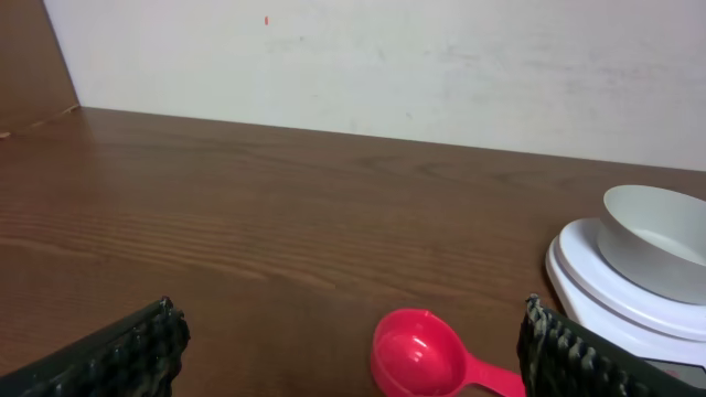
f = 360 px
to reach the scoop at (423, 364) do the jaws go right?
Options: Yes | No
Yes
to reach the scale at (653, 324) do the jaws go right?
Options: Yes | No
Yes
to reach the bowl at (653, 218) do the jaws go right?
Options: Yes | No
Yes
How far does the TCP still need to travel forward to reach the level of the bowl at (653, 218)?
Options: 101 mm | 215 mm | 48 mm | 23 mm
215 mm
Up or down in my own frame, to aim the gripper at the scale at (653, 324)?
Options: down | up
down
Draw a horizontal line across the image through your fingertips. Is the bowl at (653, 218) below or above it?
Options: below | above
above
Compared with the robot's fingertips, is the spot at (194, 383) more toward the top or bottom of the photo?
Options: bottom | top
bottom
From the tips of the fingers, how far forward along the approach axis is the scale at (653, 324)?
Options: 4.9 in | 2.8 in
4.9 in
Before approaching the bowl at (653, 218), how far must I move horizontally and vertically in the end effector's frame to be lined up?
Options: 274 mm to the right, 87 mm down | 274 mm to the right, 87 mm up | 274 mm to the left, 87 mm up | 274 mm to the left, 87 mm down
274 mm to the right, 87 mm down
